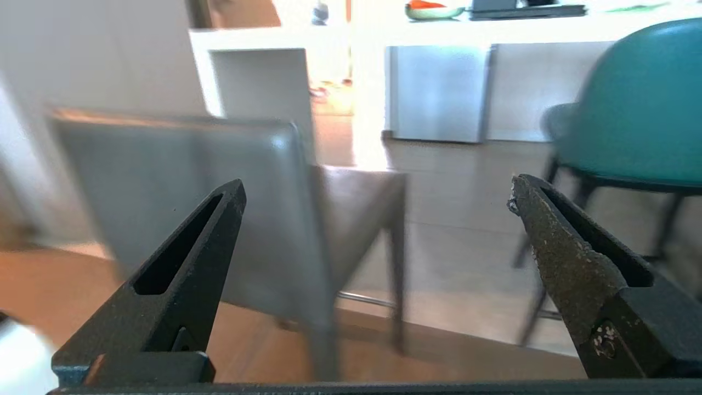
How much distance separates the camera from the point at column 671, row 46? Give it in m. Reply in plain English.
Roughly 0.58 metres.

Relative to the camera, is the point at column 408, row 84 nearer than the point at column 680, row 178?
nope

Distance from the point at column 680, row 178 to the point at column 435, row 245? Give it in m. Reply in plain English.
0.88 metres or so.

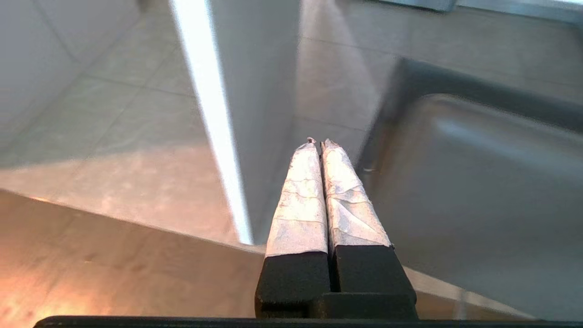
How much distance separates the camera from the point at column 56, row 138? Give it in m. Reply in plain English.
Roughly 1.18 metres.

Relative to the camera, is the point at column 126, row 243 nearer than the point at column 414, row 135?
nope

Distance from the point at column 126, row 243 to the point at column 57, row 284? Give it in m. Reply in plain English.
0.21 metres or so.

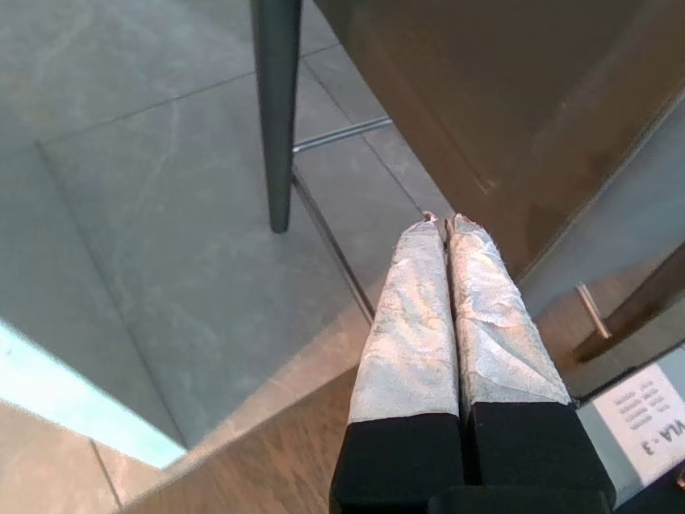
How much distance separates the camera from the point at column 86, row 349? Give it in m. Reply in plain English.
Roughly 0.46 metres.

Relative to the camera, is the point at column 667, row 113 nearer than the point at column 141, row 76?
yep

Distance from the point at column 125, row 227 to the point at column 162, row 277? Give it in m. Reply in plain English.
0.11 metres or so.

